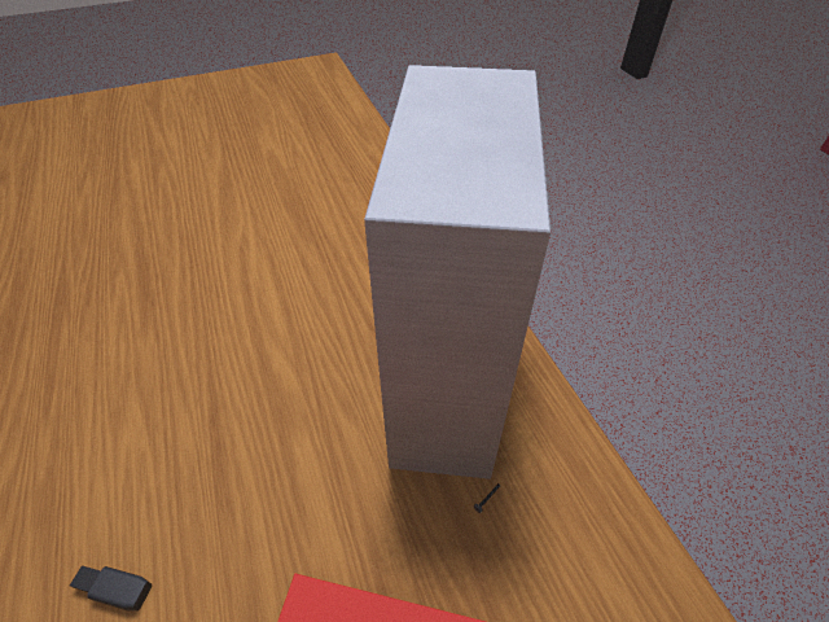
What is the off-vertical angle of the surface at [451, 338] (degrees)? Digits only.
0
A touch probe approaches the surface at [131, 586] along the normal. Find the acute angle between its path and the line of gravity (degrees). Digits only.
3
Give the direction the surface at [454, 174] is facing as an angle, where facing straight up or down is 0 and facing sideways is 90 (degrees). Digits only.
0
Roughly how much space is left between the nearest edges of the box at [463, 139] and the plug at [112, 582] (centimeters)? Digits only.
18.0
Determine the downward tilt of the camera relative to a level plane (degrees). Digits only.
48
